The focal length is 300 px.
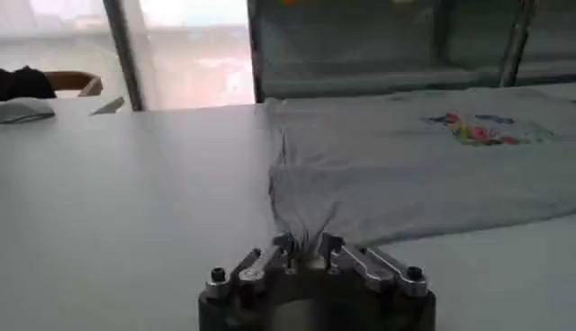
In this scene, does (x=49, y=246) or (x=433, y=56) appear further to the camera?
(x=433, y=56)

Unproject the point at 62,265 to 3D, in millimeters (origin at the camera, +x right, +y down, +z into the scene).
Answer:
(-172, 73, 224)

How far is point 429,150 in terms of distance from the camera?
38.5 cm

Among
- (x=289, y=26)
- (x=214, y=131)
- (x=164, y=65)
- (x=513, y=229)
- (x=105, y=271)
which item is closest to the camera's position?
(x=105, y=271)

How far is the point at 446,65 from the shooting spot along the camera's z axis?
1.39 metres

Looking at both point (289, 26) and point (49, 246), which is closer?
point (49, 246)

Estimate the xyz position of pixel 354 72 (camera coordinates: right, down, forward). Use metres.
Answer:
(0.279, -0.415, 1.270)

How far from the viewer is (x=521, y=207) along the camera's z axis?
263 mm

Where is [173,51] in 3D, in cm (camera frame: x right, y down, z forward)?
(-62.7, -63.8, 160.2)

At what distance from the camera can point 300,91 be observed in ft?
3.79

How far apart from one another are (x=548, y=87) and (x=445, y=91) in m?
0.25

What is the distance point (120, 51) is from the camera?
5.182 feet

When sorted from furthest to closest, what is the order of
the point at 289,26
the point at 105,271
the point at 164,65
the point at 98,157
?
the point at 164,65 > the point at 289,26 > the point at 98,157 > the point at 105,271

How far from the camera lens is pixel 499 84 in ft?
3.78

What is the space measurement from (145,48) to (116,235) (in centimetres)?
163.8

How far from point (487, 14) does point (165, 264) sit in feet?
5.82

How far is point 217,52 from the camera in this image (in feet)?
5.25

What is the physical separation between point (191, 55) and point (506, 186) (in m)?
1.64

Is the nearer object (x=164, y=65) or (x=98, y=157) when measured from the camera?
(x=98, y=157)

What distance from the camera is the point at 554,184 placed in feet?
0.96

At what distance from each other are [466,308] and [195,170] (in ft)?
0.98

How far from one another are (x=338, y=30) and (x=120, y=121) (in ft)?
3.88

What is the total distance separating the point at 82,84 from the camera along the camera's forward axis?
1.48 meters
